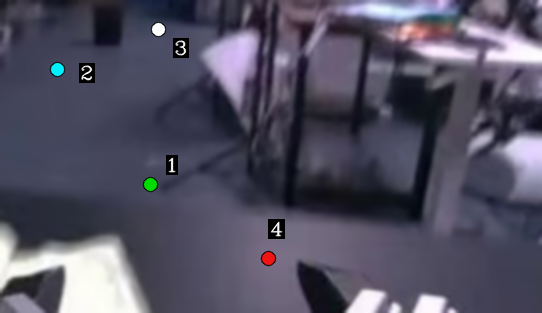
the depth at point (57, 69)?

It's about 4.20 m away.

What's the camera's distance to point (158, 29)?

Point (158, 29) sits about 5.86 m away.

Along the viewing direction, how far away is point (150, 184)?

About 2.58 m from the camera.

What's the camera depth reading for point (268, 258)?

I'd estimate 0.56 m.

